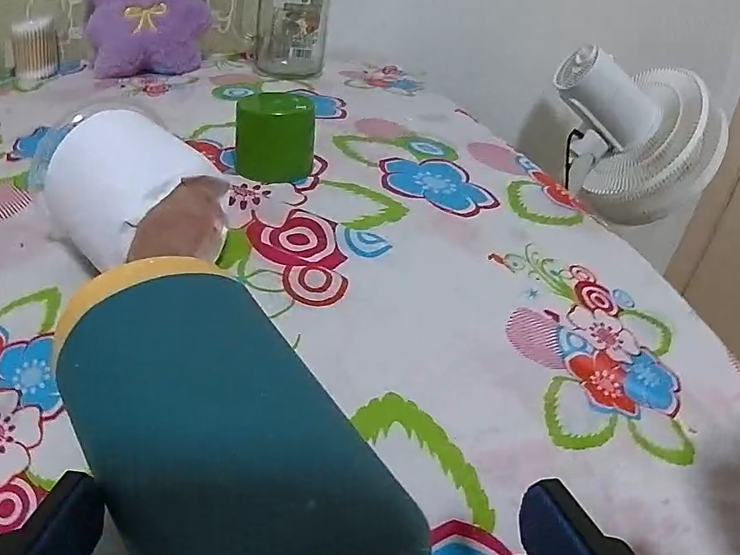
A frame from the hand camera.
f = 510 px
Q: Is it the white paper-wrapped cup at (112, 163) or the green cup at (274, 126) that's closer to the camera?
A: The white paper-wrapped cup.
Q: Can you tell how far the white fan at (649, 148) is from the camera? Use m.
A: Approx. 0.581 m.
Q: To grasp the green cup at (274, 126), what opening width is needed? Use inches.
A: Approx. 1.9 in.
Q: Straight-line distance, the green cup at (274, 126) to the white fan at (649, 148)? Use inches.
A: Approx. 23.7 in.
